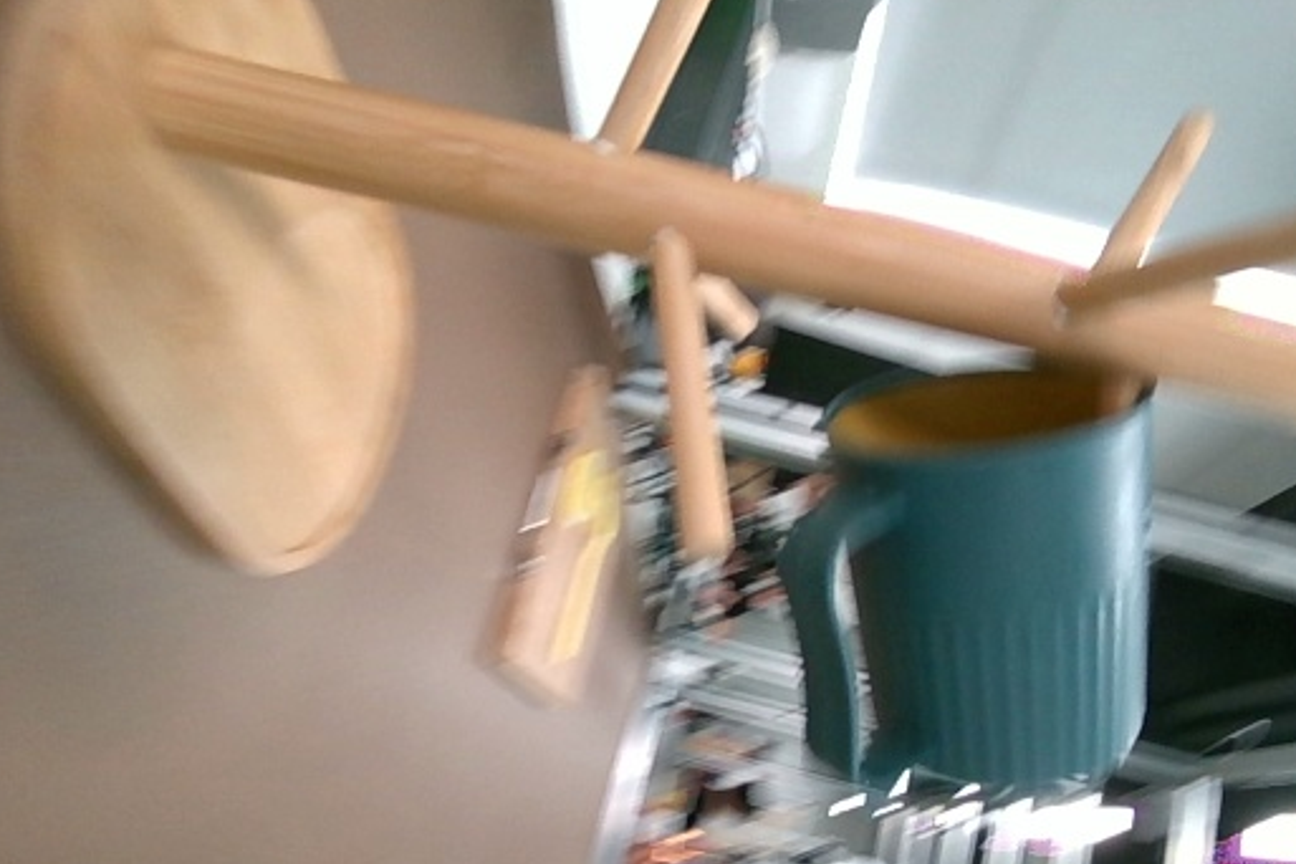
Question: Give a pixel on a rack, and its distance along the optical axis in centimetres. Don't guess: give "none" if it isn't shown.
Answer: (195, 271), 26 centimetres

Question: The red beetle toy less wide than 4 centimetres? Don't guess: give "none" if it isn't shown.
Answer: none

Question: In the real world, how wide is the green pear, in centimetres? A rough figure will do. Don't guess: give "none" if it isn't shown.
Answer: none

